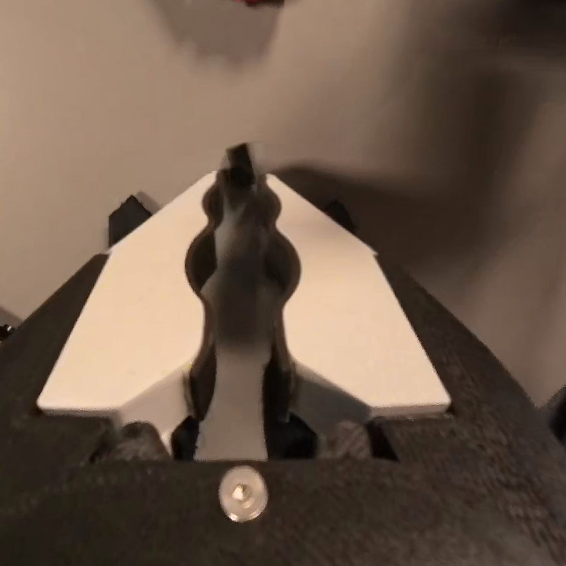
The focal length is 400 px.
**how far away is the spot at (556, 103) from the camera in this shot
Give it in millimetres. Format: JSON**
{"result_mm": 187}

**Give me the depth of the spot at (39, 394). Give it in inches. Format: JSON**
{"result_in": 2.6}

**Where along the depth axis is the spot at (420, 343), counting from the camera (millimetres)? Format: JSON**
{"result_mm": 80}

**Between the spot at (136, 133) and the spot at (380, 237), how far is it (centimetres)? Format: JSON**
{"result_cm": 11.4}

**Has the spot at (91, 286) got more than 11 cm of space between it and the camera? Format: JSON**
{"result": false}

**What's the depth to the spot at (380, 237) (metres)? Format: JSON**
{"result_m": 0.185}

